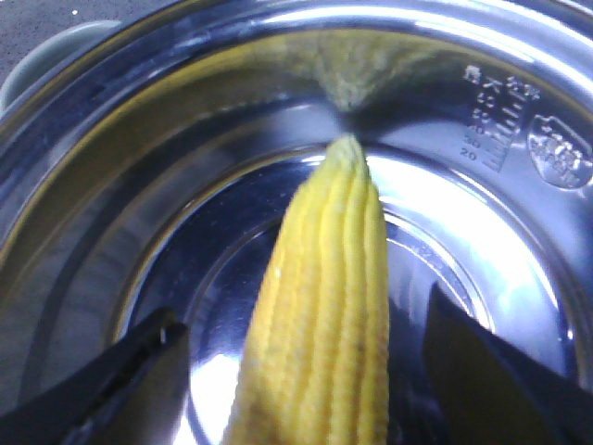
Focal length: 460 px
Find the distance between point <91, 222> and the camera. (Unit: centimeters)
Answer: 18.3 centimeters
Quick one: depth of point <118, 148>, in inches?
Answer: 7.0 inches
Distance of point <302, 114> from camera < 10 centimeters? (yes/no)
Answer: No
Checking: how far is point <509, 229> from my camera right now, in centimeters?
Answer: 19.3 centimeters
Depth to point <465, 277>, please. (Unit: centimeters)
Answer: 20.3 centimeters
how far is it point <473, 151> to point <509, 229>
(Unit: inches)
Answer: 1.4 inches
